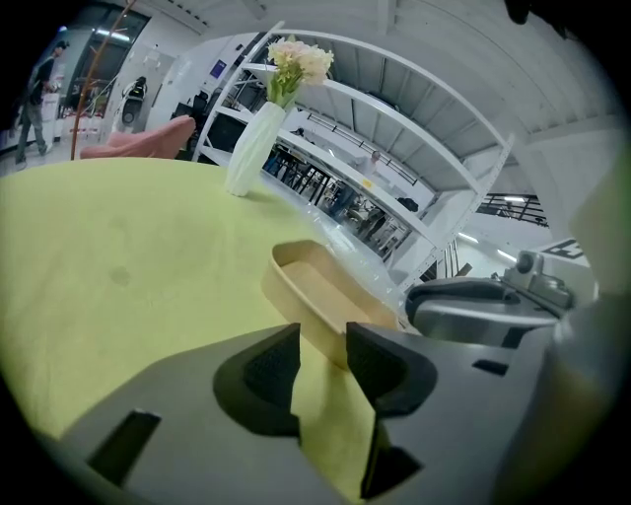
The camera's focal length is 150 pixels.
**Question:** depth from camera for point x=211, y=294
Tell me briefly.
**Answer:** The depth is 0.114 metres.

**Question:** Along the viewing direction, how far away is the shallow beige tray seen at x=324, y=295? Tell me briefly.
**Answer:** The camera is 0.204 metres from the shallow beige tray seen at x=324, y=295.

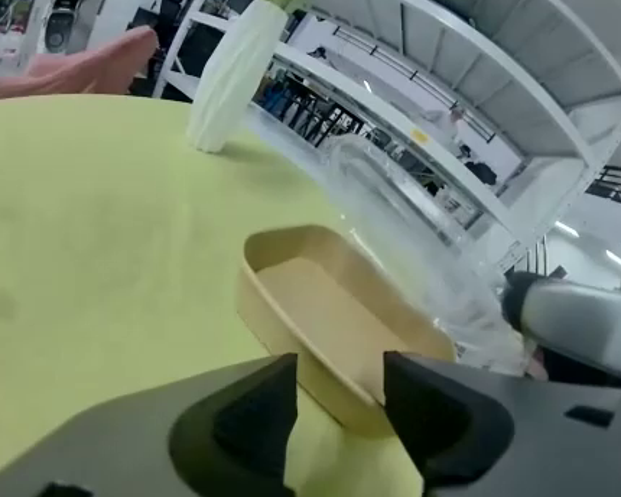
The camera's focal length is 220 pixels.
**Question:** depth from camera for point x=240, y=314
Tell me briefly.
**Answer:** The depth is 0.140 metres.

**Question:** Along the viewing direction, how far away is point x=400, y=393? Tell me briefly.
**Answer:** The camera is 0.072 metres from point x=400, y=393.

